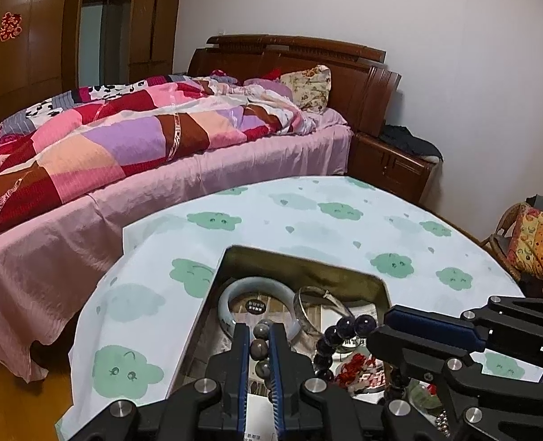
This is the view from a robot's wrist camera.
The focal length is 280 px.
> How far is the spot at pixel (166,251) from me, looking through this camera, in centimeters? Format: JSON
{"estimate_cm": 27.0}
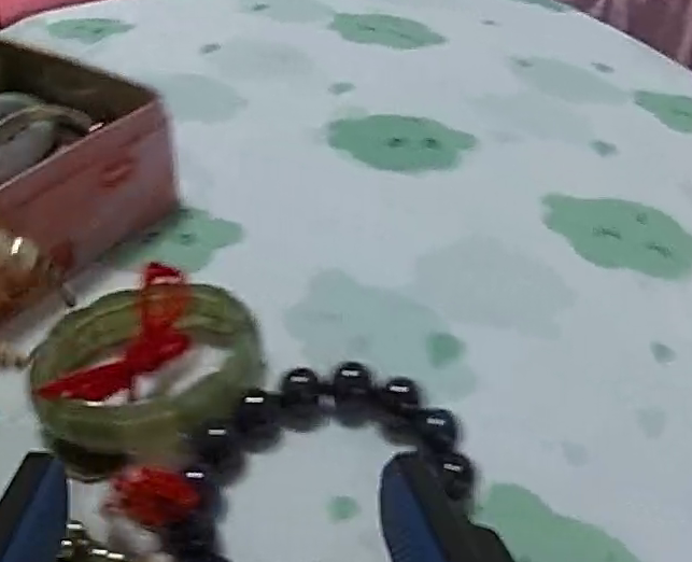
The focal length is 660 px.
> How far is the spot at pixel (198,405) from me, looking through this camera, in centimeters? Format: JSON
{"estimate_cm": 16.9}
